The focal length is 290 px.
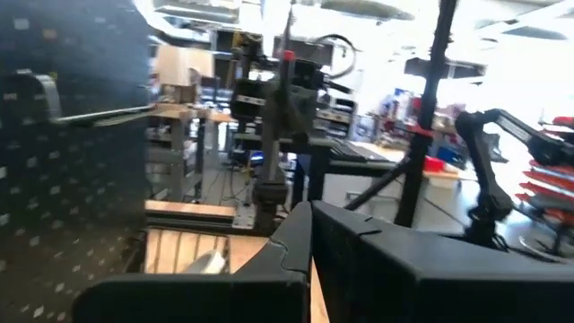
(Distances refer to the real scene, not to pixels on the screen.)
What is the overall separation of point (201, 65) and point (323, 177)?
1620 mm

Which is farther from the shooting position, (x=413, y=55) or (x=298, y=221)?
(x=413, y=55)

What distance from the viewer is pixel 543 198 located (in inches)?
103.70

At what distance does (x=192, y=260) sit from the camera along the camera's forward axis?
23.39 inches

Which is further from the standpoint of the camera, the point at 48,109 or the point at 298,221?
the point at 48,109

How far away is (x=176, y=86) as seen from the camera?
81.57 inches

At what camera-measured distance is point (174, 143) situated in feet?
7.119

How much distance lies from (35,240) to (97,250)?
0.352 feet

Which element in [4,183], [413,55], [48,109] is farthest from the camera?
[413,55]

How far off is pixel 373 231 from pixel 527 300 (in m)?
0.037

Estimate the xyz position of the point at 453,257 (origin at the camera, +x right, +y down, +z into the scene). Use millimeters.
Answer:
(30, 17, 53)

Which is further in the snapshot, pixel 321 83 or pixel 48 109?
pixel 321 83

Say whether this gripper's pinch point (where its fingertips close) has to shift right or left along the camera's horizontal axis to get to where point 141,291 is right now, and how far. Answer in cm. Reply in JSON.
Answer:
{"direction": "left", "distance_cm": 2.8}

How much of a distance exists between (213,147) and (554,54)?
4.786 meters

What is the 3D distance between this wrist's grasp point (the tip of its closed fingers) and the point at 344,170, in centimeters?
122.8

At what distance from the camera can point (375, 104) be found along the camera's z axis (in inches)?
179.83

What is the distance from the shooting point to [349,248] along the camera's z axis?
0.070 meters

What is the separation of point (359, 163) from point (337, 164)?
0.097 metres

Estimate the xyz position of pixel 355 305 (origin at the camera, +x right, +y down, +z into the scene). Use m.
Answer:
(0.014, 0.031, 0.063)

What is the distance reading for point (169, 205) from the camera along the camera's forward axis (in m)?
0.842

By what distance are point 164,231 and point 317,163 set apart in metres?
0.773

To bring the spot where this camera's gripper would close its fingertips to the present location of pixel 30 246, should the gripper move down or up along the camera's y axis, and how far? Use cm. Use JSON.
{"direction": "down", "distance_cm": 3.2}

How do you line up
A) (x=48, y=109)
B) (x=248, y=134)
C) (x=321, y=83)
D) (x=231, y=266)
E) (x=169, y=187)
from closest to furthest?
1. (x=48, y=109)
2. (x=321, y=83)
3. (x=231, y=266)
4. (x=248, y=134)
5. (x=169, y=187)

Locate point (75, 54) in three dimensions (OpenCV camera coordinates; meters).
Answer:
(-0.151, -0.078, 0.203)

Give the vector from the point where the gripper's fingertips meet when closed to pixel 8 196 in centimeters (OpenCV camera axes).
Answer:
(-16.2, -0.2, 4.6)

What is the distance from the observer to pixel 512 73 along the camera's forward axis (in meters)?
4.167

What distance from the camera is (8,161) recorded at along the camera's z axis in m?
0.152
